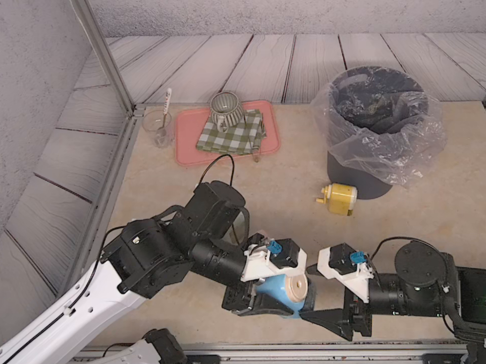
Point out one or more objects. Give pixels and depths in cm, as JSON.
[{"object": "clear glass with stick", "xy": [159, 121], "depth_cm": 112.6}, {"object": "pink plastic tray", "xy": [190, 122], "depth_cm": 118.8}, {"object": "ribbed grey cup", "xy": [227, 113], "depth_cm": 111.2}, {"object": "dark grey trash bin", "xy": [376, 114], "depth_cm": 97.4}, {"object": "green checkered cloth", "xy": [247, 136], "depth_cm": 113.2}, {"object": "clear plastic bin liner", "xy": [379, 117], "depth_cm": 99.1}]
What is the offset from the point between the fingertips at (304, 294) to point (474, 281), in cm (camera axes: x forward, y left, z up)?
-9.0, -22.3, 5.6
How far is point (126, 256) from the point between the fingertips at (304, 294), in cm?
28.2
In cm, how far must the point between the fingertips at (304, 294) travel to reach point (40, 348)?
34.6
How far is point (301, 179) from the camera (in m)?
1.053
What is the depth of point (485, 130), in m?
1.187
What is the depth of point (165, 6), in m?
1.012
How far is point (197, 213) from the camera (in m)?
0.490
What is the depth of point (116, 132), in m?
1.217
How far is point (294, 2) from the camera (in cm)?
101.0
